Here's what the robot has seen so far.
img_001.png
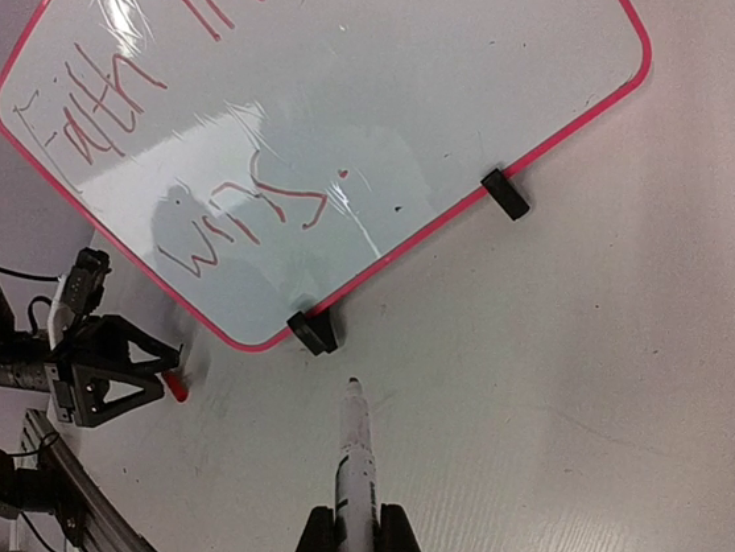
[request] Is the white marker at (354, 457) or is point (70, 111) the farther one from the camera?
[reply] Point (70, 111)
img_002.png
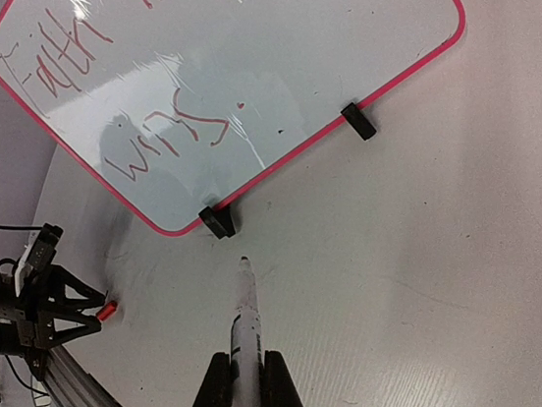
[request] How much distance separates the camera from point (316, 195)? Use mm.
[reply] 291 millimeters
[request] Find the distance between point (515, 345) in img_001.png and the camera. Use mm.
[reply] 249 millimeters
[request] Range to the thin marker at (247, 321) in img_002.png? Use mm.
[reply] 103 millimeters
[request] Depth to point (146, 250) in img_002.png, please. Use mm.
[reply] 388 millimeters
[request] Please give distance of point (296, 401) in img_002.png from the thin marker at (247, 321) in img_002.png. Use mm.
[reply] 38 millimeters
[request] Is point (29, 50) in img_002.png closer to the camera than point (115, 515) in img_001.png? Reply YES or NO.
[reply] YES
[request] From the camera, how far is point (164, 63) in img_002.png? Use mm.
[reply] 234 millimeters
